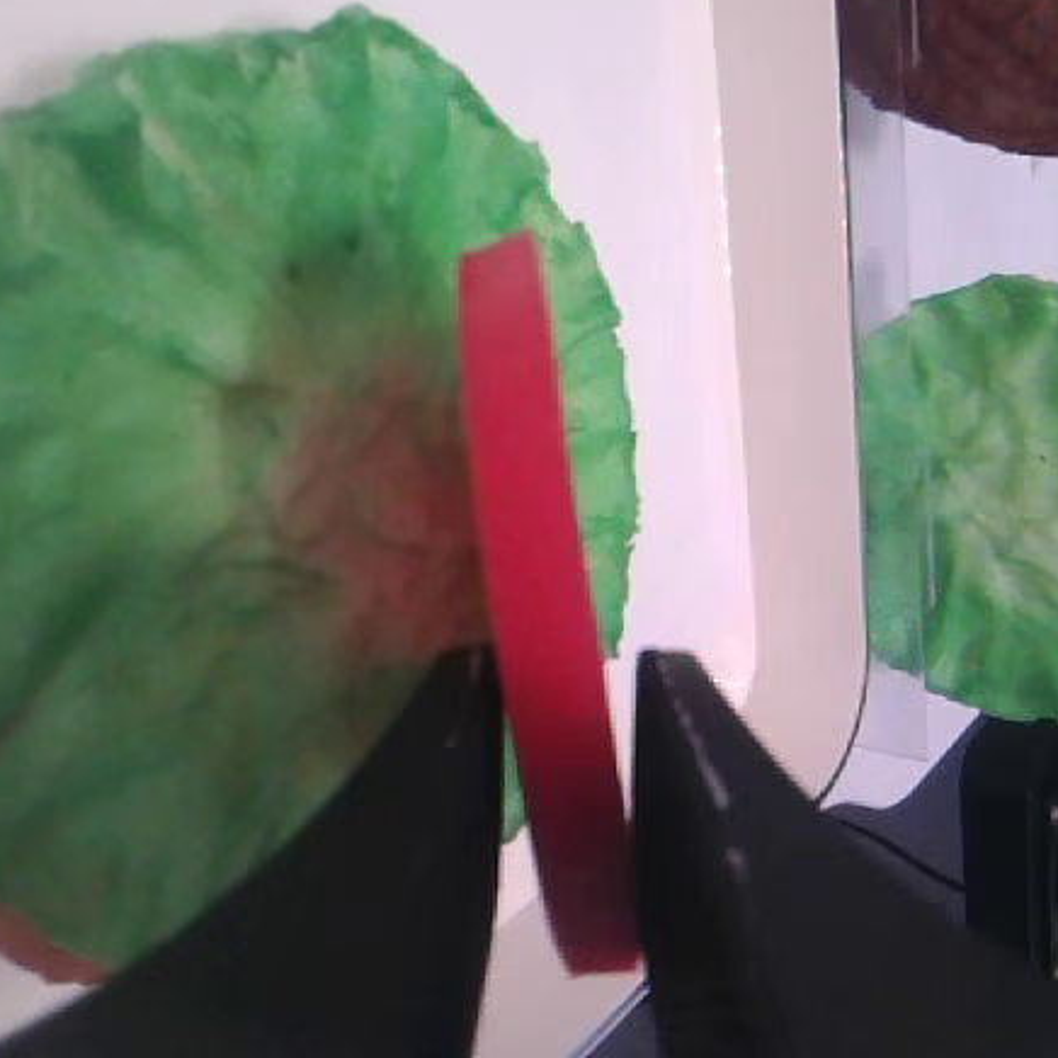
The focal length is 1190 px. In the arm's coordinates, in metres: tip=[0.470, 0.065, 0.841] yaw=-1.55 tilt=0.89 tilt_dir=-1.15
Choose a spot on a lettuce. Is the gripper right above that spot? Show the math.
Lettuce: at (149, 503)
Going straight down, the gripper lands at: (299, 630)
Gap right in the picture ≈ -0.021 m
Gap up in the picture ≈ 0.018 m
Picture right, in the arm's axes = (cos(yaw), sin(yaw)) = (cos(-1.55), sin(-1.55)) = (0.021, -1.000)
Picture up, in the arm's axes = (-sin(yaw), cos(yaw)) = (1.000, 0.021)
Move = gap right × picture right + gap up × picture up = -0.021 × (0.021, -1.000) + 0.018 × (1.000, 0.021) = (0.018, 0.021) m
Target = tip + move = (0.470, 0.065) + (0.018, 0.021) = (0.488, 0.086) m
Distance to move = √(0.018² + 0.021²) = 0.028 m
Lined up (within 0.02 m)? 0.028 ≥ 0.02, so no
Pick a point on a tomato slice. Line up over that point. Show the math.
Tomato slice: at (537, 624)
Going straight down, the gripper lands at: (299, 630)
Gap right in the picture ≈ -0.016 m (measured in the arm's xy plane; from this camera angle, the point appears right of the landing spot)
Gap up in the picture ≈ 0.011 m
Picture right, in the arm's axes = (cos(yaw), sin(yaw)) = (cos(-1.55), sin(-1.55)) = (0.021, -1.000)
Picture up, in the arm's axes = (-sin(yaw), cos(yaw)) = (1.000, 0.021)
Move = gap right × picture right + gap up × picture up = -0.016 × (0.021, -1.000) + 0.011 × (1.000, 0.021) = (0.011, 0.016) m
Target = tip + move = (0.470, 0.065) + (0.011, 0.016) = (0.481, 0.081) m
Distance to move = √(0.011² + 0.016²) = 0.019 m
Lined up already (within 0.02 m)? 0.019 < 0.02, so yes
